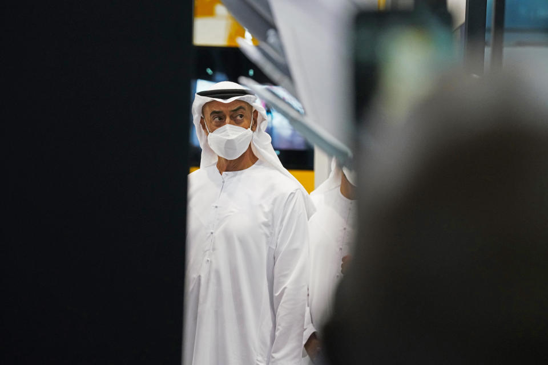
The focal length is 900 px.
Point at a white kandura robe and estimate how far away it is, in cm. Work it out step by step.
Position in the image: (327, 252)
Edges: (303, 343), (338, 185)
Apparent span = sqrt((338 - 303)^2 + (343 - 185)^2) = 162 px
True span ≈ 47.7 cm
Distance = focal length * true span / apparent span = 900 * 47.7 / 162 = 265.0 cm
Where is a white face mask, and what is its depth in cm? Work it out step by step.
Position in the image: (230, 140)
Edges: (208, 142), (250, 138)
Apparent span = sqrt((250 - 208)^2 + (142 - 138)^2) = 42 px
True span ≈ 14.0 cm
Distance = focal length * true span / apparent span = 900 * 14.0 / 42 = 300.0 cm
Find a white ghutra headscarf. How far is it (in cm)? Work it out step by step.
Position in the image: (258, 134)
Edges: (202, 91), (314, 210)
Apparent span = sqrt((314 - 202)^2 + (210 - 91)^2) = 163 px
True span ≈ 54.3 cm
Distance = focal length * true span / apparent span = 900 * 54.3 / 163 = 299.8 cm
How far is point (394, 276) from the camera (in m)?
1.581
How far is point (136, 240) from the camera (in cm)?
157.5
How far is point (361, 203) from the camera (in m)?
1.589
